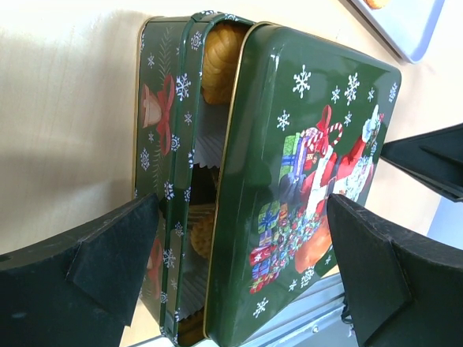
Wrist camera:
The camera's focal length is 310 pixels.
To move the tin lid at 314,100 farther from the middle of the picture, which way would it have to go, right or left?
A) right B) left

A) right

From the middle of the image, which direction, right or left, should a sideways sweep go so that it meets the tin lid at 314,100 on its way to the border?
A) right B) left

A) right

